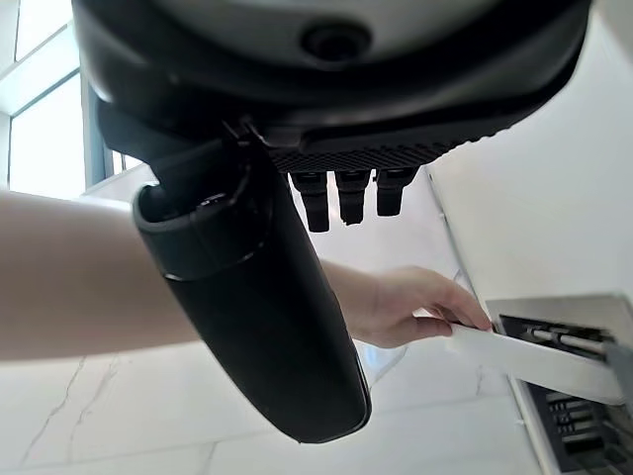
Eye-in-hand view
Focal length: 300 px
Question: What's the distance from my viewpoint to pixel <234, 449>?
Answer: Roughly 64.3 centimeters.

Question: What's the distance from my viewpoint to pixel <357, 152>?
Answer: Roughly 7.1 centimeters.

Question: What's the distance from my viewpoint to pixel <167, 259>?
Answer: Roughly 6.0 centimeters.

Question: What's the distance from my viewpoint to pixel <620, 353>?
Answer: Roughly 18.0 centimeters.

Question: What's the distance from my viewpoint to pixel <183, 308>?
Answer: Roughly 6.7 centimeters.

Question: What's the distance from my viewpoint to pixel <472, 388>?
Answer: Roughly 56.6 centimeters.

Question: the depth at pixel <402, 296>?
Answer: It's about 24.9 centimeters away.

Question: Report the point-to-point distance between pixel <357, 152> and pixel <234, 449>.
Answer: Just about 75.8 centimeters.

